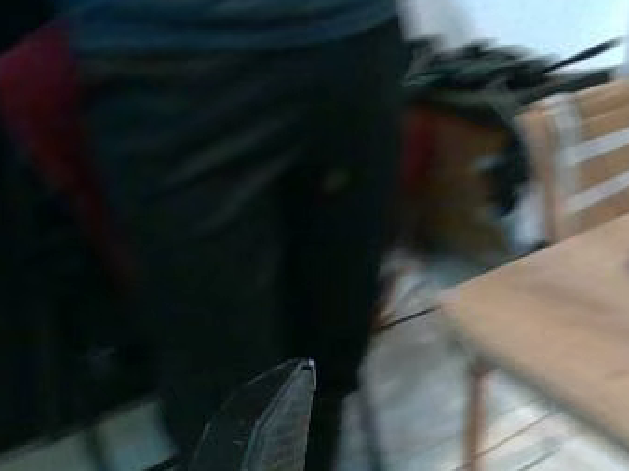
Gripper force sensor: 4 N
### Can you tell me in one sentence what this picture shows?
A blurry view of a person in dark trousers standing indoors near a light wooden surface, with cardboard boxes behind.

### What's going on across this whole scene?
Someone wearing a bluish top and dark trousers stands close to the camera, with only the middle of their body in view. To the right is a light brown tabletop or seat, and behind it are brown boxes with a jumble of dark items on top. The picture is blurred, and a clear, pointed gripper finger shows at the bottom.

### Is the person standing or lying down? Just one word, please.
Standing

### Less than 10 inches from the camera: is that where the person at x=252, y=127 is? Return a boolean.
False

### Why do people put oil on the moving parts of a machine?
Oil reduces friction, so the parts move smoothly and wear out more slowly.

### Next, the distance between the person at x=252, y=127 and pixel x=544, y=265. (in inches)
12.4 inches.

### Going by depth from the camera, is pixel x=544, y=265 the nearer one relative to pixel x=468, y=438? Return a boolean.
True

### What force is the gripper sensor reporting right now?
The gripper force sensor reads 4 N.

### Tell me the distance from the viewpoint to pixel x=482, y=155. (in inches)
36.5 inches.

